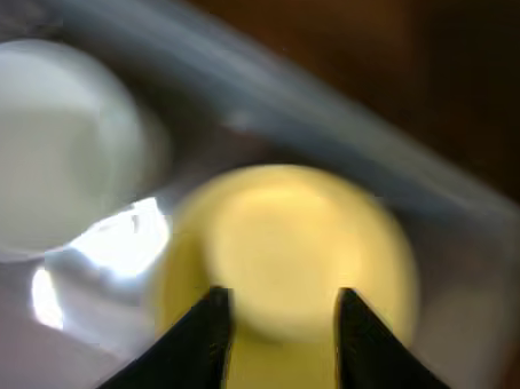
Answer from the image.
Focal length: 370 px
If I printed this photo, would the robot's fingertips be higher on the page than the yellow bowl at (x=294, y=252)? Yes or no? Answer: No.
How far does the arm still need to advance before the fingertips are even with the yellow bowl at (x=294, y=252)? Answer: 0.108 meters.
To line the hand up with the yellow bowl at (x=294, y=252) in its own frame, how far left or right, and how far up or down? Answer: 0.008 meters right / 0.056 meters down.
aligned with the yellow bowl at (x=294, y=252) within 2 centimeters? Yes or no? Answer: No.
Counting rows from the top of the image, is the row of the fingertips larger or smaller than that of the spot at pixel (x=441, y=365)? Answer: Smaller.
